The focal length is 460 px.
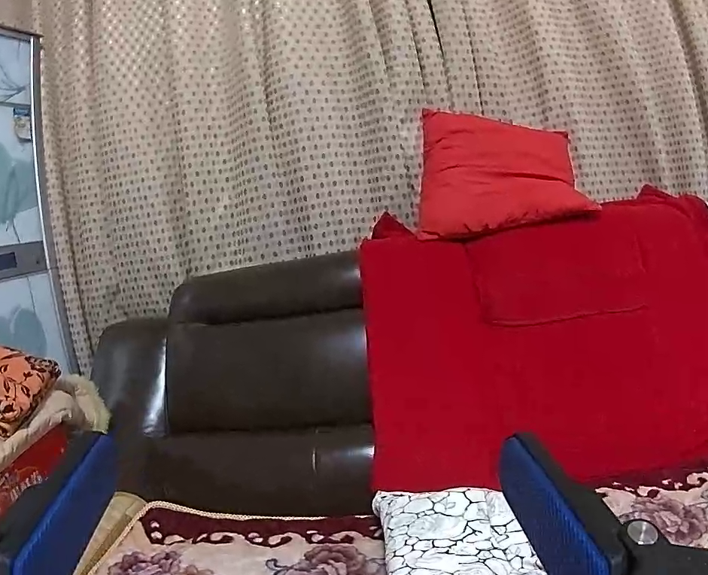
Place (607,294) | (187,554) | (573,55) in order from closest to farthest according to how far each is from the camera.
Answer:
(187,554), (607,294), (573,55)

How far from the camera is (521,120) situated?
115.5 centimetres

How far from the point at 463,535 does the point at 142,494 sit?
2.210 feet

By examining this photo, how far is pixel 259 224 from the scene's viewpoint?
1204mm

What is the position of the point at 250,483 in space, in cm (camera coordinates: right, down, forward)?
(-20.1, 39.2, 84.8)

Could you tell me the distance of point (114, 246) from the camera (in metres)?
1.215

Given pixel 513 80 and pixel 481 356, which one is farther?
pixel 513 80

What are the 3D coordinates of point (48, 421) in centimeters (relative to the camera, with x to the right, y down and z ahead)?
(-51.9, 23.1, 64.3)

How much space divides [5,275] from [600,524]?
1347 mm

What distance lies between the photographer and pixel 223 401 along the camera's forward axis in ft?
3.192

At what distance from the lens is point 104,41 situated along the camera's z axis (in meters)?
1.103

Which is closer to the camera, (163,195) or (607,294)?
(607,294)

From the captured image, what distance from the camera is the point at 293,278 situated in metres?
1.053

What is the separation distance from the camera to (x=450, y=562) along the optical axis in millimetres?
496

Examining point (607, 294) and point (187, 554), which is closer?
point (187, 554)

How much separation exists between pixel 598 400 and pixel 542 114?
77.4 cm

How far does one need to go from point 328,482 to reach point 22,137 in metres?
1.256

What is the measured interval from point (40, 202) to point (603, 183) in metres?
1.614

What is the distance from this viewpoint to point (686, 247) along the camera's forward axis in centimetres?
84.3

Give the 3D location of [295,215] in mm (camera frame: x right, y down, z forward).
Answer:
(-152, -189, 1197)

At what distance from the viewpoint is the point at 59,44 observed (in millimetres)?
1120

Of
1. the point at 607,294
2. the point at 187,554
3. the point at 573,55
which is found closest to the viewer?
the point at 187,554

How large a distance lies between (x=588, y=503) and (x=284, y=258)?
3.820 feet
